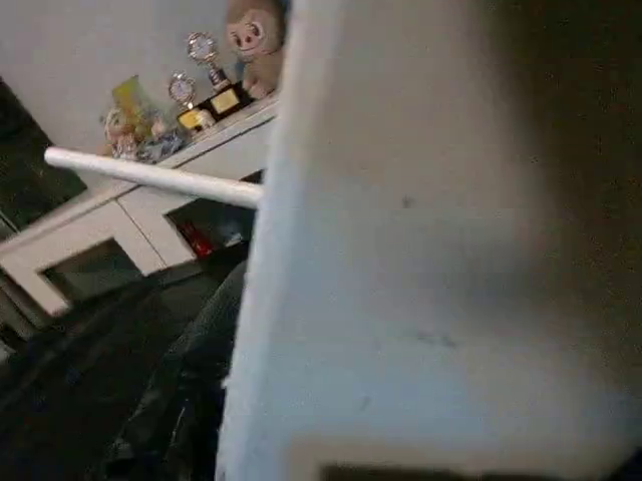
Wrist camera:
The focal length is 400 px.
Along the viewing direction, how far away is the spot at pixel (184, 164)? -> The spot at pixel (184, 164) sits about 59.1 cm away.
